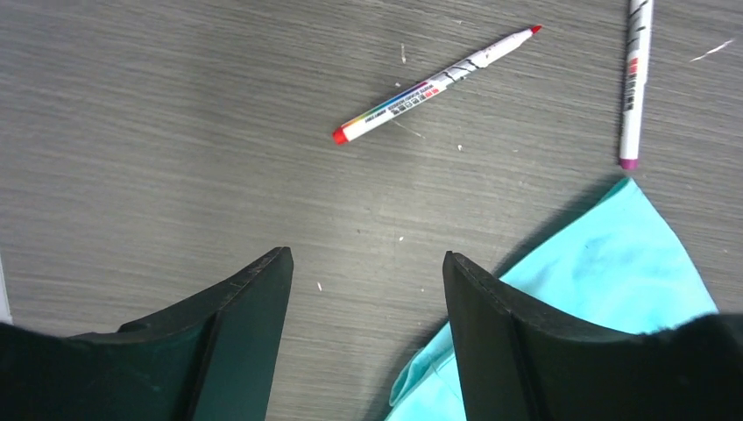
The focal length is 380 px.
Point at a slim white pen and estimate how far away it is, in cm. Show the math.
Location: (435, 85)
Endpoints: (335, 139), (541, 28)
Span in the image = √((541 - 335)² + (139 - 28)²) = 234 px
True span ≈ 13.4 cm
Depth = focal length · true span / span in the image = 380 · 13.4 / 234 = 21.8 cm
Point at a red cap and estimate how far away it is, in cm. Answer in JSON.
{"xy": [339, 136], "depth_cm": 22.8}
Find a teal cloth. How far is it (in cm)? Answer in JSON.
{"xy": [612, 272], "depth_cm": 26.0}
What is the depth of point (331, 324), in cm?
28.9
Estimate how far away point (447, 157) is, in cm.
24.4
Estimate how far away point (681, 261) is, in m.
0.25
